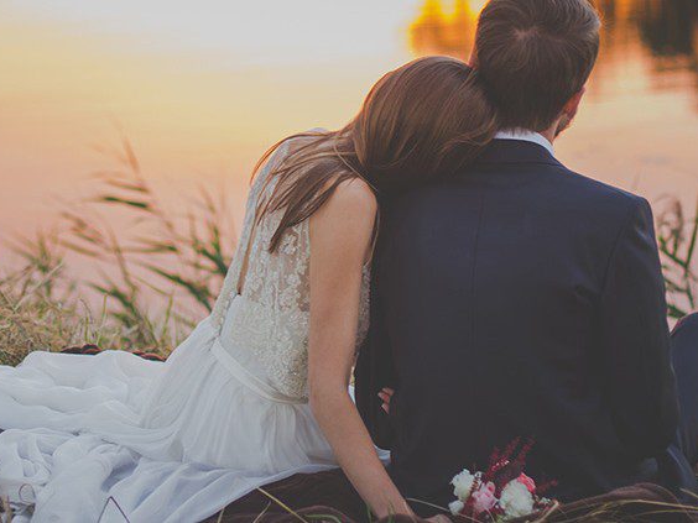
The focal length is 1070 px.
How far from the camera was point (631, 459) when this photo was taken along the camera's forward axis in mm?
2050

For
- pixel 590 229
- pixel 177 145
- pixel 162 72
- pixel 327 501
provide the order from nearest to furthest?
pixel 590 229 → pixel 327 501 → pixel 177 145 → pixel 162 72

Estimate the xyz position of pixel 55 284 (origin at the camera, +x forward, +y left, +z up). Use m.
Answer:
(4.30, 1.20, -0.10)

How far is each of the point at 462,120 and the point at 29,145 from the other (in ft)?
17.0

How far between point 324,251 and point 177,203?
11.1 feet

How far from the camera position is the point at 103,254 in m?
4.47

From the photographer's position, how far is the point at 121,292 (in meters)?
4.13

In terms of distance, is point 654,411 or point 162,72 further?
point 162,72

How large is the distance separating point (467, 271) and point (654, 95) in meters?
6.73

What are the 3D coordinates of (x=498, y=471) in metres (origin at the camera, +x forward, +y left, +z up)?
(1.97, -0.27, -0.38)

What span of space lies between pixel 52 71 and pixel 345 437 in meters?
6.74

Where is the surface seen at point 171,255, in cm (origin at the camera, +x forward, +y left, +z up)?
(437, 73, 3)

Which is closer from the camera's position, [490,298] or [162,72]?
[490,298]

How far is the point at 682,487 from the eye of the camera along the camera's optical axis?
2.12 m

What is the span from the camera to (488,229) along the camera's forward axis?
1.88 m

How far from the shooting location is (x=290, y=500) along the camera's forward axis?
215 cm

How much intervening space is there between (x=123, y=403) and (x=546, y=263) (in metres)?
1.19

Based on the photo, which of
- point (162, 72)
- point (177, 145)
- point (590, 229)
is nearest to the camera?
point (590, 229)

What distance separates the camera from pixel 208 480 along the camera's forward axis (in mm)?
2220

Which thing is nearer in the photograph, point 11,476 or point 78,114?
point 11,476

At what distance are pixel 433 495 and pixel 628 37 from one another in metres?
8.63

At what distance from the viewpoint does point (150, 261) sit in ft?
14.4

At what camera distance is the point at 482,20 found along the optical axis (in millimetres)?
1941
